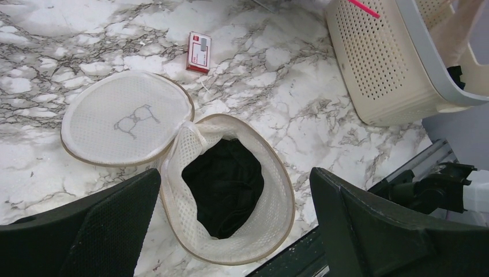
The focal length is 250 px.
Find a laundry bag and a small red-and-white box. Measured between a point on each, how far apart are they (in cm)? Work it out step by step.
Laundry bag: at (128, 126), depth: about 33.2 cm
Small red-and-white box: at (199, 40), depth: about 43.2 cm
Difference across the image: about 17.3 cm
Depth difference = 43.2 - 33.2 = 10.0 cm
Total distance = sqrt(difference across the image^2 + depth difference^2) = sqrt(17.3^2 + 10.0^2) = 20.0 cm
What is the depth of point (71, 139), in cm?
29.7
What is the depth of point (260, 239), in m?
0.276
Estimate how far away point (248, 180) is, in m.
0.363
